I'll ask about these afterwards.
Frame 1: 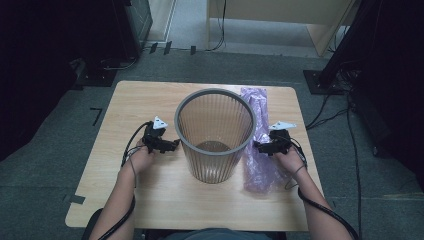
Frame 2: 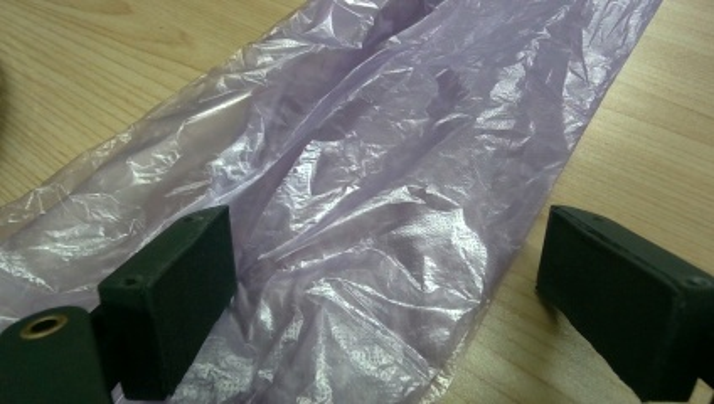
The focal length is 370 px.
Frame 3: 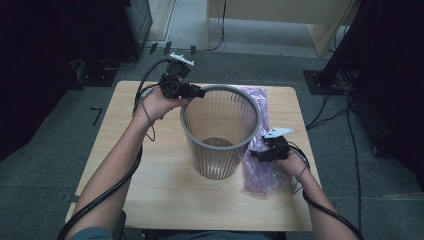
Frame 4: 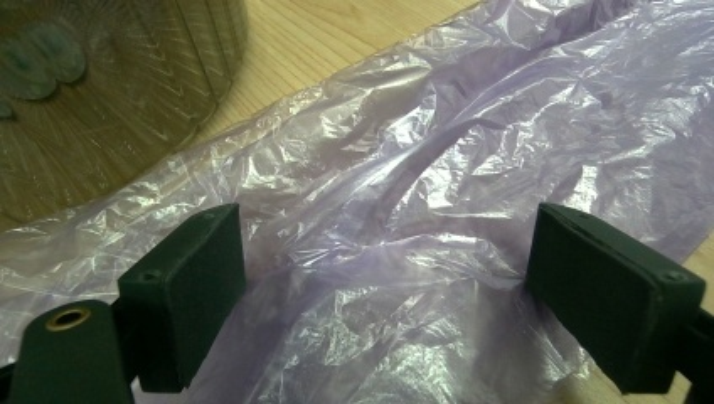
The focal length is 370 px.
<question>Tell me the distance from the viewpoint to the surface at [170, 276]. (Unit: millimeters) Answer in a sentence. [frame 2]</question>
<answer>It's roughly 63 mm from the lens.</answer>
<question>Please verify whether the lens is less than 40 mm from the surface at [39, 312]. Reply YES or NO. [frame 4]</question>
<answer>NO.</answer>
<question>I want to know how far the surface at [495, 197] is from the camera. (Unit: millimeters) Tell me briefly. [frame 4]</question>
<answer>About 111 mm from the camera.</answer>
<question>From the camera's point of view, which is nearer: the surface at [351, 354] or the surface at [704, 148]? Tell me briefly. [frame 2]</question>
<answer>The surface at [351, 354], I think.</answer>
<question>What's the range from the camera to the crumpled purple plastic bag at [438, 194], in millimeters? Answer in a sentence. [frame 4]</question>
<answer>I'd say 113 mm.</answer>
